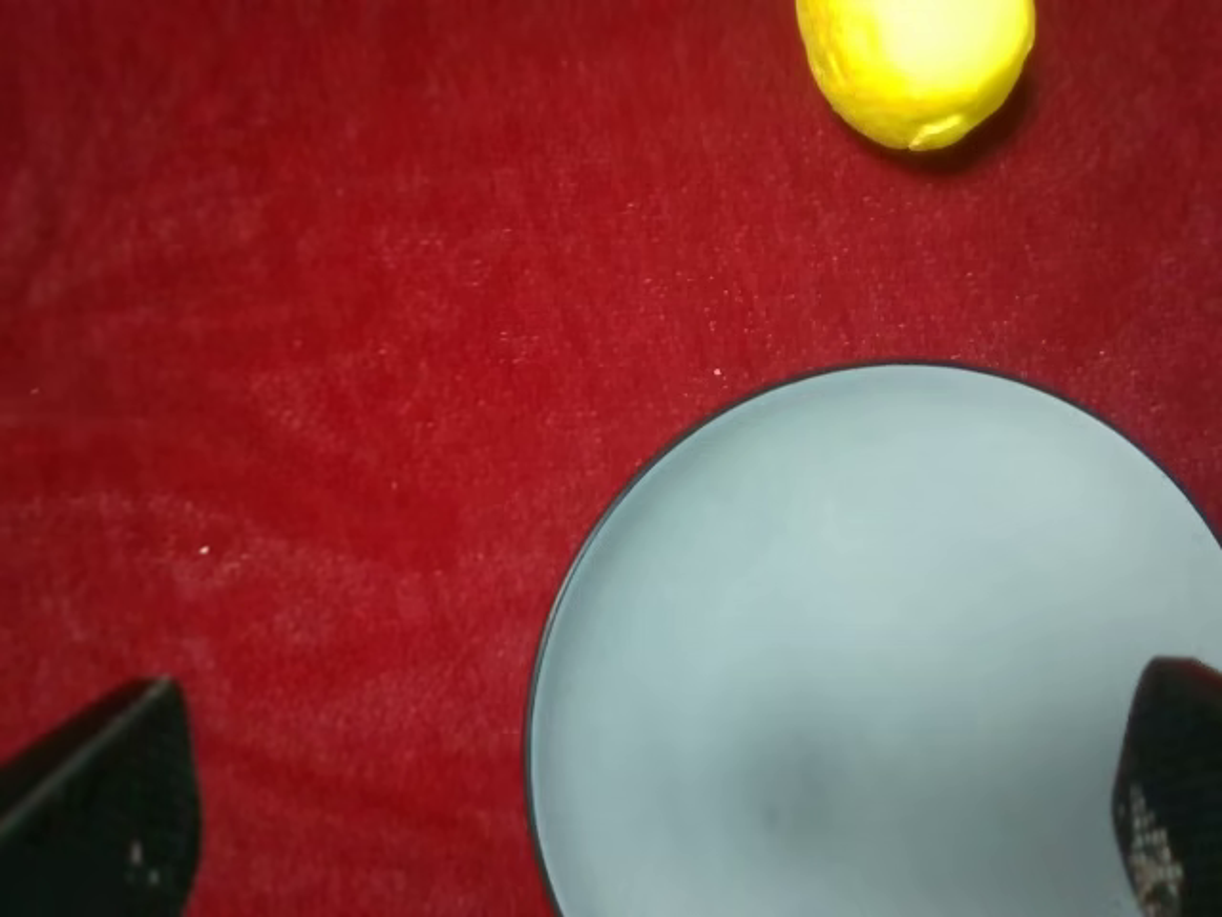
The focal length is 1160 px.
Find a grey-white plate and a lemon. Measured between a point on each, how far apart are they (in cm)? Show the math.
Grey-white plate: pixel (896, 650), depth: about 35.4 cm
Lemon: pixel (917, 65), depth: about 33.2 cm
Offset across the image: about 17.0 cm
Depth offset = 35.4 - 33.2 = 2.2 cm
Distance = sqrt(offset across the image^2 + depth offset^2) = sqrt(17.0^2 + 2.2^2) = 17.1 cm
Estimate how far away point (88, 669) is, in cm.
34.3
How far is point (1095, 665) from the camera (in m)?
0.356
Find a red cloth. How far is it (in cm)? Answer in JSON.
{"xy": [344, 346], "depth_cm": 35.8}
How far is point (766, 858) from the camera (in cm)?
34.3
